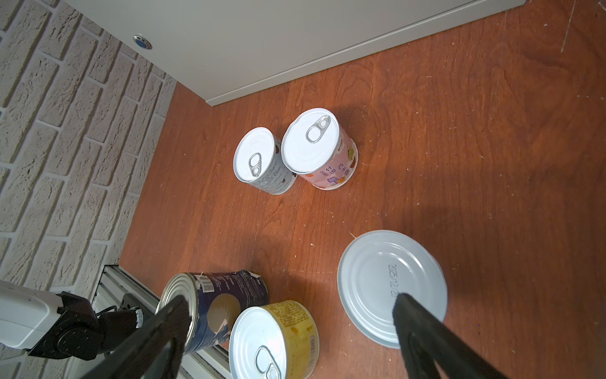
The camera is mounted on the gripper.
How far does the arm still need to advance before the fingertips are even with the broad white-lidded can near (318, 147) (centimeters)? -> roughly 16.1 centimeters
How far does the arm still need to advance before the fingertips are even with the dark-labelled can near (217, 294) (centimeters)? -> roughly 9.3 centimeters
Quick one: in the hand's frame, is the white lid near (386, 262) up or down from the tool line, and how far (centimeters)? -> down 3.6 centimeters
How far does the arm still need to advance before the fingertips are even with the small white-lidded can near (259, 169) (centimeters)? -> roughly 19.4 centimeters
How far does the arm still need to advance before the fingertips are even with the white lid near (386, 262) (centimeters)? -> roughly 5.8 centimeters
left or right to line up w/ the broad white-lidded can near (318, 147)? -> right
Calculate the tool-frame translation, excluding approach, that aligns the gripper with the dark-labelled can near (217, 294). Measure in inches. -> left 3.0 inches, down 4.4 inches
